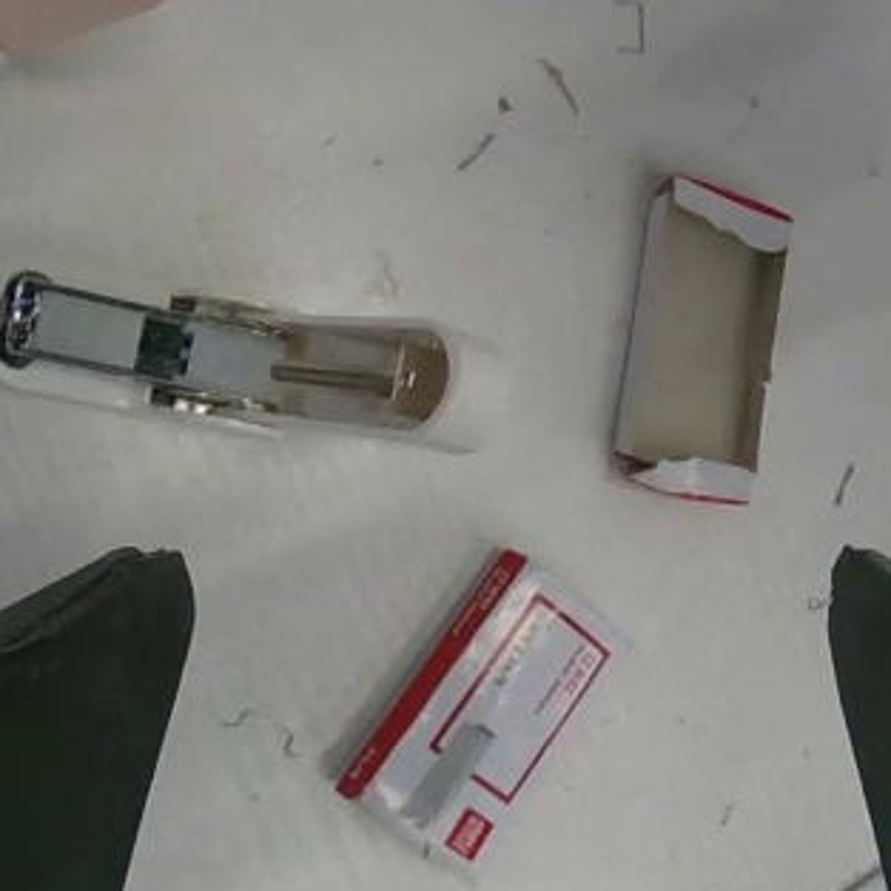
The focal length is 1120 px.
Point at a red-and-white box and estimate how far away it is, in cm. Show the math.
Pixel: (445, 770)
Opposite edges: (403, 836), (573, 594)
Apparent size = √((573 − 403)² + (836 − 594)²) = 296 px
Physical size ≈ 6.6 cm
Distance = focal length × physical size / apparent size = 1120 × 6.6 / 296 = 25.0 cm
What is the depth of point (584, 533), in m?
0.279
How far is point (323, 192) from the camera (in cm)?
25.3
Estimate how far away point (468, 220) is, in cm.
26.6
